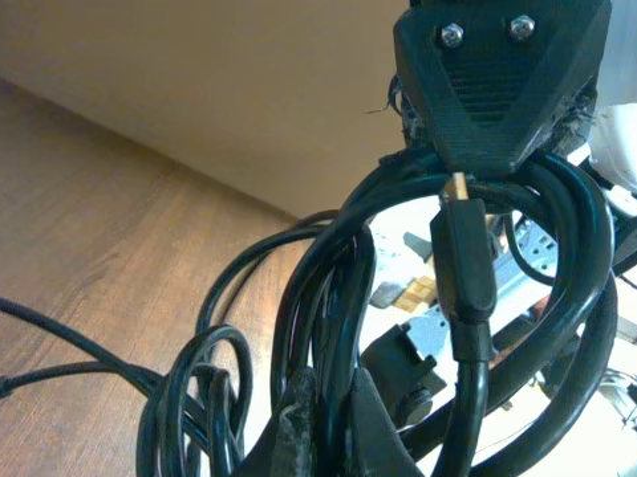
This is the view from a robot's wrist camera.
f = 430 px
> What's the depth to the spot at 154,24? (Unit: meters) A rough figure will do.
The camera is 0.82m from the spot at 154,24.
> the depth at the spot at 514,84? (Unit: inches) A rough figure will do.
It's roughly 5in from the lens.
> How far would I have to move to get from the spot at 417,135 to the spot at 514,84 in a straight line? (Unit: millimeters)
Estimated: 32mm.
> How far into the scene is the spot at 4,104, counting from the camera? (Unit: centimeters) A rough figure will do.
About 78cm.
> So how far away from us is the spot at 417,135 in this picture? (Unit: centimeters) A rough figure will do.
Looks like 14cm.
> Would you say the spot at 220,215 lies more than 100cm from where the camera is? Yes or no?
no
